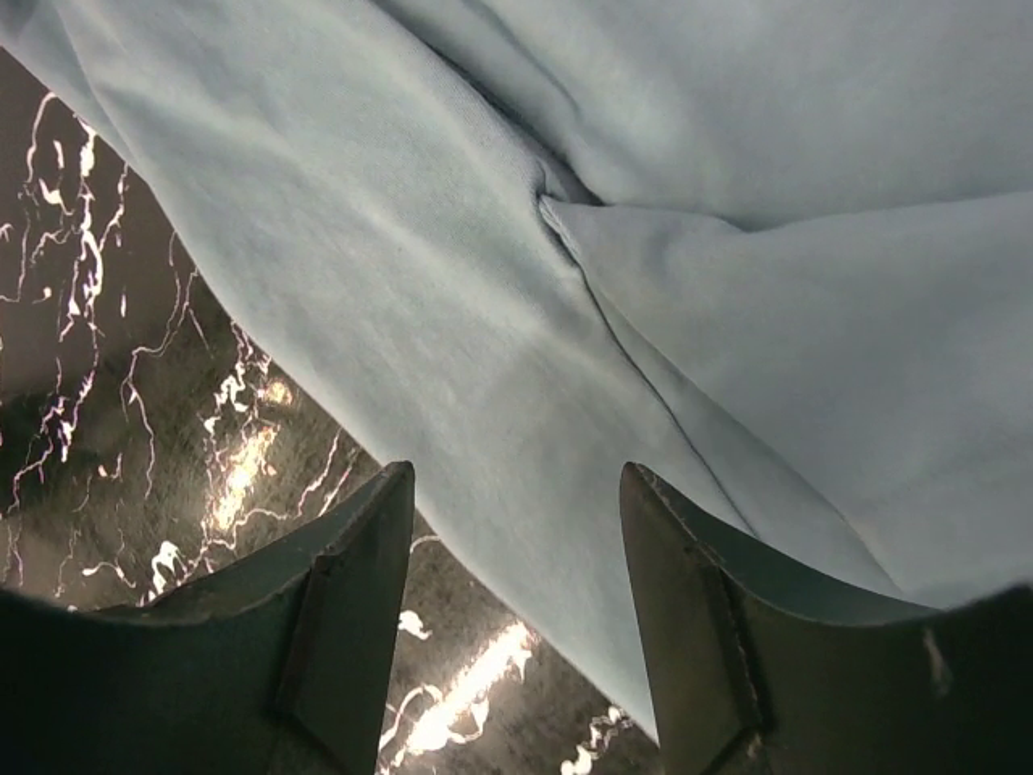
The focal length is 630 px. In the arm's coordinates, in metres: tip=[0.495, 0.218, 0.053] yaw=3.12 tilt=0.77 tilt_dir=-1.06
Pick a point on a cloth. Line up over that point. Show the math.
Cloth: pixel (554, 241)
Going straight down, the gripper lands at: (579, 432)
Error right in the image ≈ -0.006 m
Error up in the image ≈ 0.054 m
Image right, in the arm's axes = (cos(yaw), sin(yaw)) = (cos(3.12), sin(3.12)) = (-1.000, 0.022)
Image up, in the arm's axes = (-sin(yaw), cos(yaw)) = (-0.022, -1.000)
Move = error right · image right + error up · image up = -0.006 · (-1.000, 0.022) + 0.054 · (-0.022, -1.000) = (0.005, -0.054) m
New position = tip + move = (0.495, 0.218) + (0.005, -0.054) = (0.500, 0.164) m
Distance to move = √(0.005² + (-0.054)²) = 0.054 m
Lined up before the move (within 0.02 m)? 0.054 ≥ 0.02, so no
